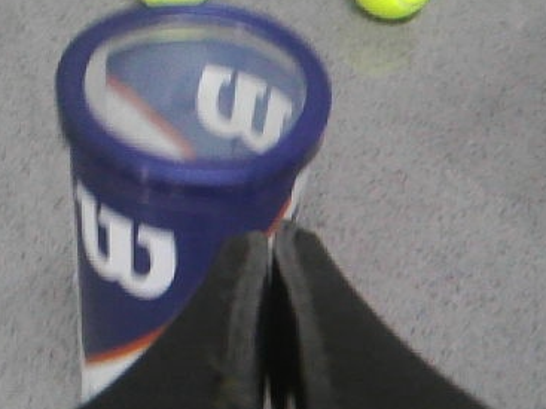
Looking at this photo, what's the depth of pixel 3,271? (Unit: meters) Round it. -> 0.40
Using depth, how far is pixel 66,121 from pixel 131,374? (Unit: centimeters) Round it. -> 12
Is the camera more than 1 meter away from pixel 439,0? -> No
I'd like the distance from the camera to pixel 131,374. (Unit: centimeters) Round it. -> 8
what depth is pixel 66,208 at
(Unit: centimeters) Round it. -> 43
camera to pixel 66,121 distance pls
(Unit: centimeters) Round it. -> 19
